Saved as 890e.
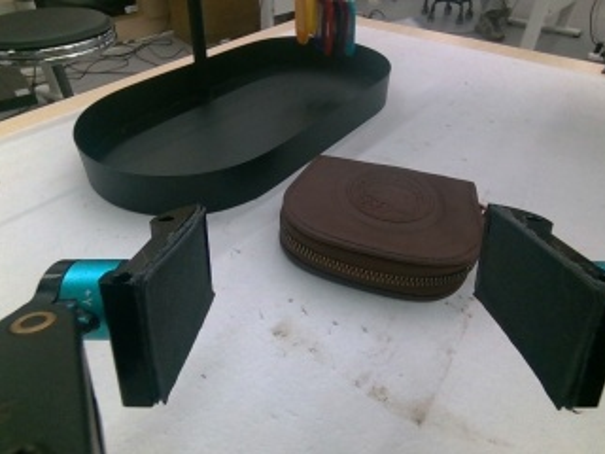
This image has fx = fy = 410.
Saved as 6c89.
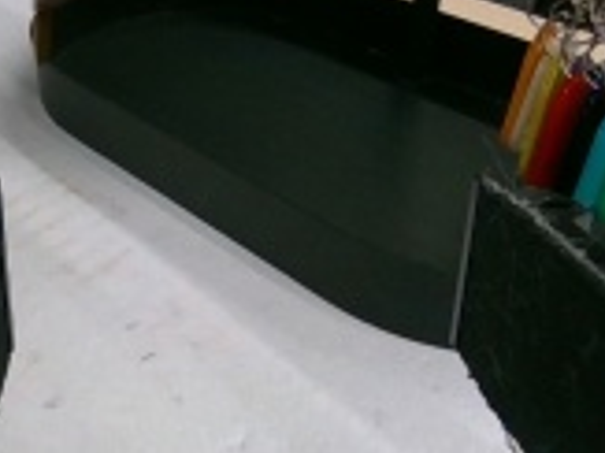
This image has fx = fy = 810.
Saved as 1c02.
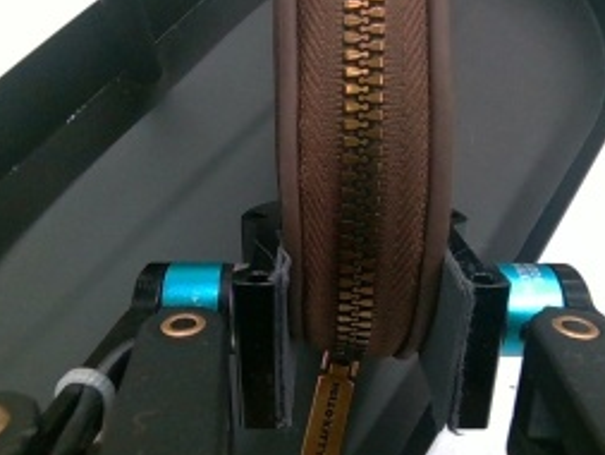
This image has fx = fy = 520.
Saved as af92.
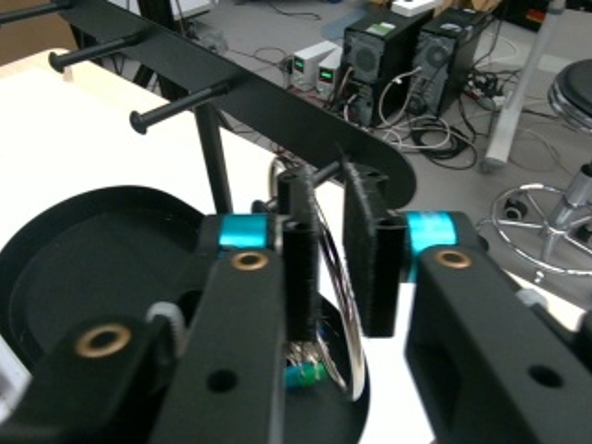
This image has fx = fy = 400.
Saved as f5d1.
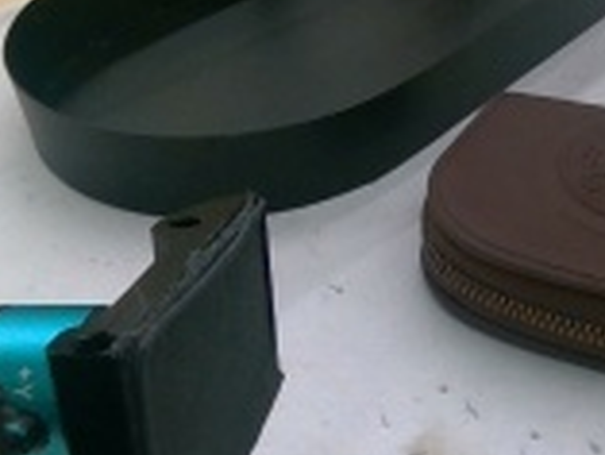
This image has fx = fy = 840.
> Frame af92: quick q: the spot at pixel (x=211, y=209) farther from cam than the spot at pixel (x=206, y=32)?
no
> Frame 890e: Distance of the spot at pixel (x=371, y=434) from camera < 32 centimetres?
yes
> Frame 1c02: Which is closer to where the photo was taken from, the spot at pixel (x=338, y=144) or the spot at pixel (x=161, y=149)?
the spot at pixel (x=338, y=144)
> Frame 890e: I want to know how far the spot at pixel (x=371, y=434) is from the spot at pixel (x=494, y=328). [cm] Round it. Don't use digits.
eight centimetres
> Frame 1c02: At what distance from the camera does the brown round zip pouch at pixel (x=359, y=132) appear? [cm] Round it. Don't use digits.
eight centimetres
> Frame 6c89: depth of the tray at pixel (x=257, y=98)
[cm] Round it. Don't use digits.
thirty-seven centimetres
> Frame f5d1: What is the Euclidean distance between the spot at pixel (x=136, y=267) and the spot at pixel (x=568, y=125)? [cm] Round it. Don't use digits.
thirteen centimetres
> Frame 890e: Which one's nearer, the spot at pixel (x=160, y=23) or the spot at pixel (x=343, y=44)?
the spot at pixel (x=343, y=44)
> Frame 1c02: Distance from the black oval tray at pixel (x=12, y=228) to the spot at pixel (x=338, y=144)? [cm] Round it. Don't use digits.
thirteen centimetres
